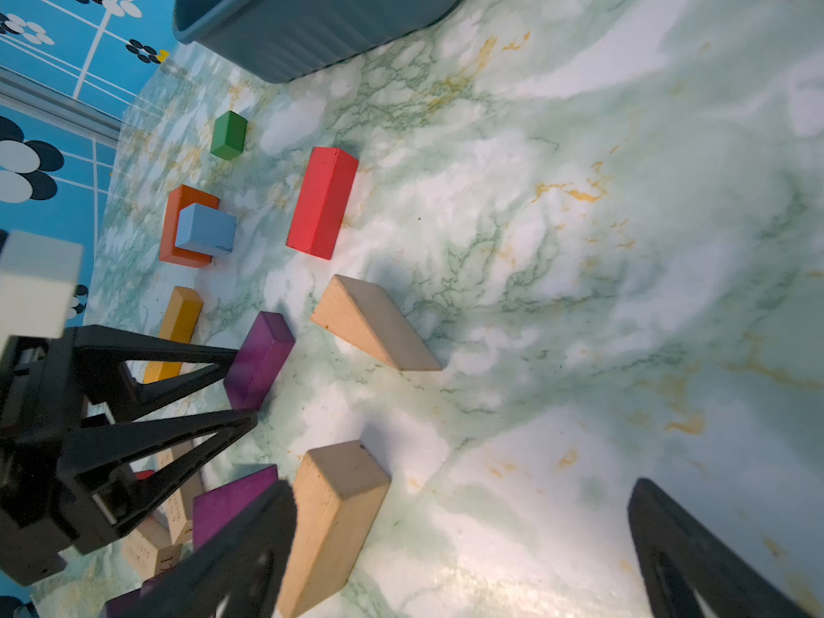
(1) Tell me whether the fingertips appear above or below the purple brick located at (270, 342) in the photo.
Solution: The fingertips appear below the purple brick located at (270, 342) in the photo.
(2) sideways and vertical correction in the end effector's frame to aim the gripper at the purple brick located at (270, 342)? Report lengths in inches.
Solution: Move the gripper 4 in to the left and 1 in down.
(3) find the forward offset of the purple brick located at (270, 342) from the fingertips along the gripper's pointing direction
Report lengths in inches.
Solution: About 4 in, forward only.
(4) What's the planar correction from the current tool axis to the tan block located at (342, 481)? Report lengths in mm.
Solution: Aligning the claw with the tan block located at (342, 481) in the tool frame takes 47 mm to the left and 39 mm down.
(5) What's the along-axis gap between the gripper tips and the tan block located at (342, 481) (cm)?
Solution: Estimated 3 cm.
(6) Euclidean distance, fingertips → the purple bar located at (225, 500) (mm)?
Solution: Close to 184 mm.
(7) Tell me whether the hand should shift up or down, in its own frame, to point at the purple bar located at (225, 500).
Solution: To aim directly at the purple bar located at (225, 500), the end effector must shift, in its own frame, down.
